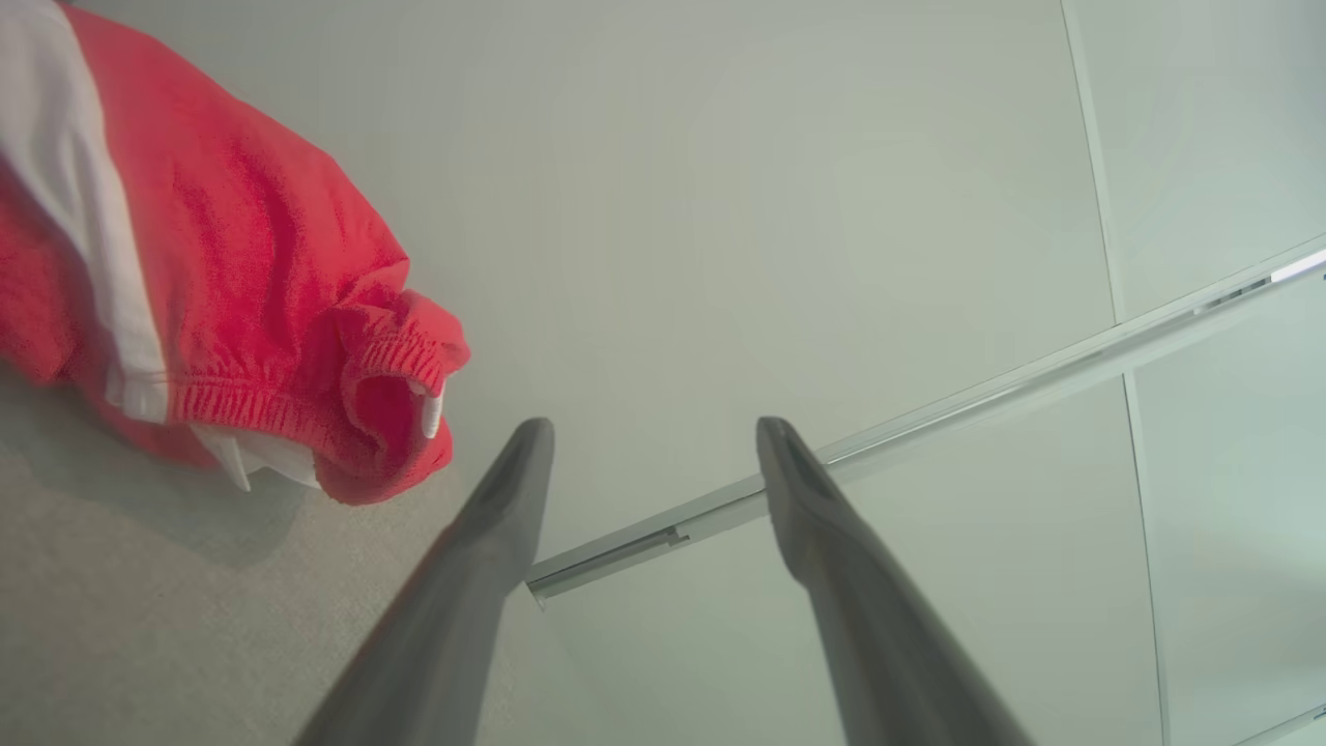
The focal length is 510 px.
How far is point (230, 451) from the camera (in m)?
0.190
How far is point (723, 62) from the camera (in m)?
0.606
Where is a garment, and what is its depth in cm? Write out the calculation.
Location: (239, 258)
Endpoints: (108, 422), (286, 129)
Size in pixels = sqrt((286 - 108)^2 + (422 - 129)^2) = 343 px
Actual size: about 13.0 cm
Distance = focal length * actual size / size in pixels = 510 * 13.0 / 343 = 19.3 cm
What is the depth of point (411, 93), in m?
0.596
